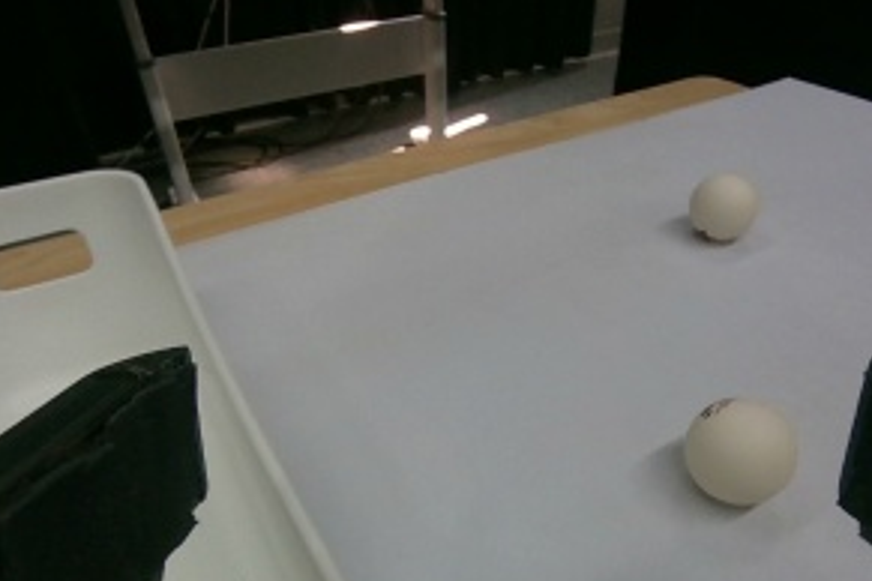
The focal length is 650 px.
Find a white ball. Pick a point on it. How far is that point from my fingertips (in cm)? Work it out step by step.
Where the fingertips would meet: pixel (517, 393), depth: about 11.4 cm
White ball: pixel (741, 435), depth: about 23.4 cm
Forward = object depth - fingertip depth = 23.4 - 11.4 = 12.0 cm
Right of the fingertips: about 9.1 cm
Down from the fingertips: about 2.3 cm
Distance = sqrt(forward^2 + right^2 + down^2) = sqrt(12.0^2 + 9.1^2 + 2.3^2) = 15.2 cm
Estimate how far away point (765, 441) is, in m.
0.233
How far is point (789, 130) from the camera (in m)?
0.541
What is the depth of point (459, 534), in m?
0.243
